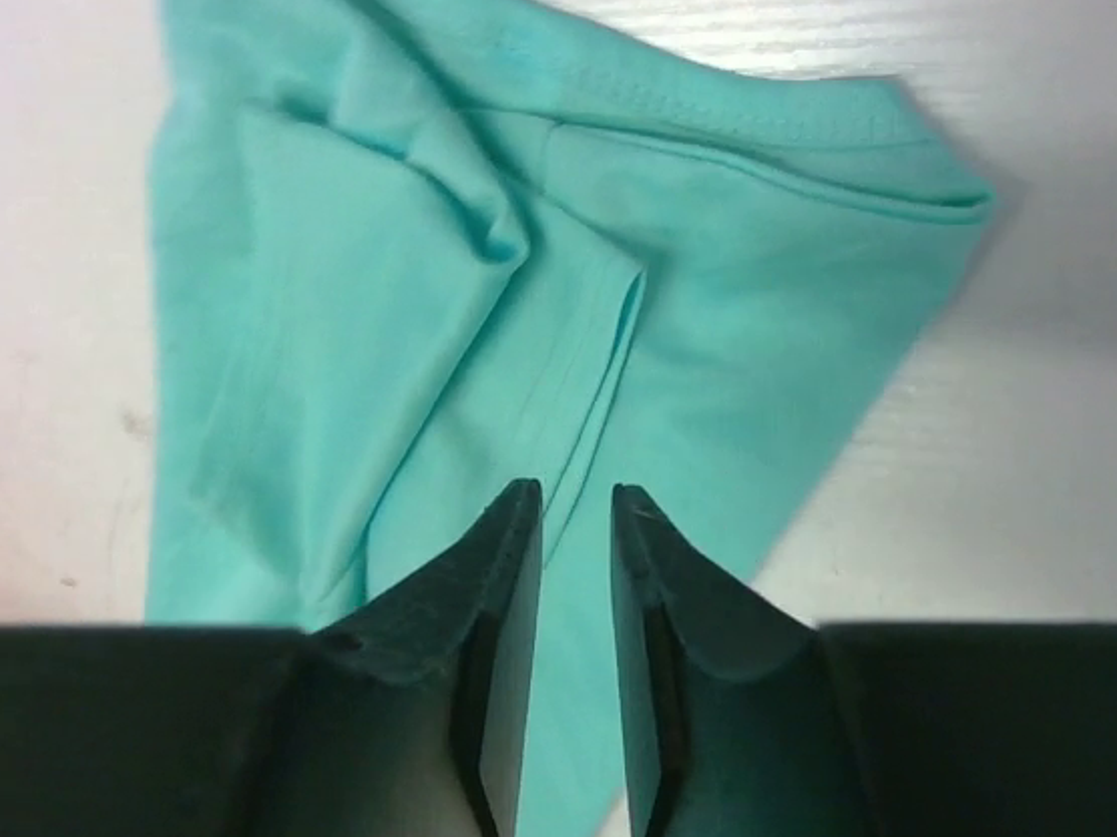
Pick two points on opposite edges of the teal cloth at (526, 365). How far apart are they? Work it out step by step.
True size ≈ 22.8 cm
Edges: (162, 125), (778, 531)
Apparent size = √((778 − 162)² + (531 − 125)²) = 738 px
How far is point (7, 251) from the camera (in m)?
0.308
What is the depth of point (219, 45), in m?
0.231
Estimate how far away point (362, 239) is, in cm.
23.6
